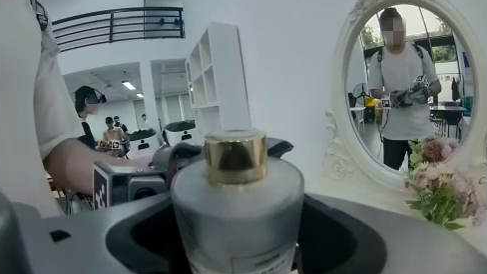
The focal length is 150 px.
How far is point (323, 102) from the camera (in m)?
0.630
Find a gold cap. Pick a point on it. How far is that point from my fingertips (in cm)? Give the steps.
Where the fingertips would meet: at (230, 192), depth: about 10.7 cm
Gold cap: at (235, 154), depth: about 6.2 cm
Ahead = object depth - fingertip depth = 6.2 - 10.7 = -4.5 cm
Right of the fingertips: about 0.5 cm
Down from the fingertips: about -3.9 cm
Distance = sqrt(ahead^2 + right^2 + down^2) = sqrt((-4.5)^2 + 0.5^2 + (-3.9)^2) = 6.0 cm
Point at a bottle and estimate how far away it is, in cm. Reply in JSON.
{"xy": [237, 200], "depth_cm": 5.8}
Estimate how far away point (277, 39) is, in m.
0.836
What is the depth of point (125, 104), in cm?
422.9
